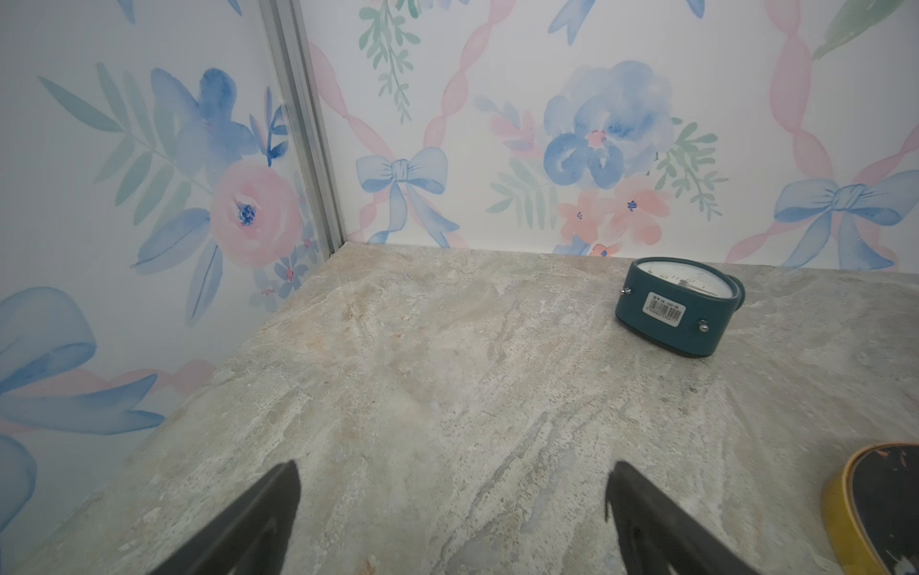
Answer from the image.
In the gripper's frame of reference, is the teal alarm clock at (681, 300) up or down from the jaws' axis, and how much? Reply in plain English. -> The gripper's vertical error to the teal alarm clock at (681, 300), expressed in its own frame, is 38 mm down.
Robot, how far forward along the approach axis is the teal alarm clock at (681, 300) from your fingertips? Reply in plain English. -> In the pointing direction, the distance still to close between the jaws and the teal alarm clock at (681, 300) is 178 mm.
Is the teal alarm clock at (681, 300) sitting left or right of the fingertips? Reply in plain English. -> Relative to the end effector, the teal alarm clock at (681, 300) falls on the right.
